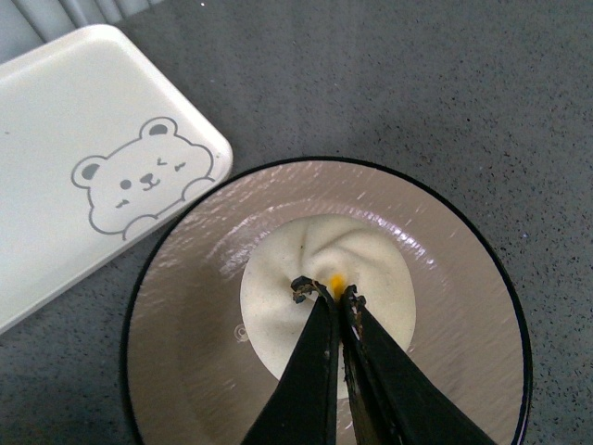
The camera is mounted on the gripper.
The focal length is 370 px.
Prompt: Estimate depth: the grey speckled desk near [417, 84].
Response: 14.2 in

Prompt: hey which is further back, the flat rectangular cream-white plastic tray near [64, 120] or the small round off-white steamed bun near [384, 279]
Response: the flat rectangular cream-white plastic tray

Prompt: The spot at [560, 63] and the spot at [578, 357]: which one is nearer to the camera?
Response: the spot at [578, 357]

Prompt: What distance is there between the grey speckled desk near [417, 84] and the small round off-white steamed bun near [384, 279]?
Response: 12.0 in

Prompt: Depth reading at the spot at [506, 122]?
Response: 13.2 in

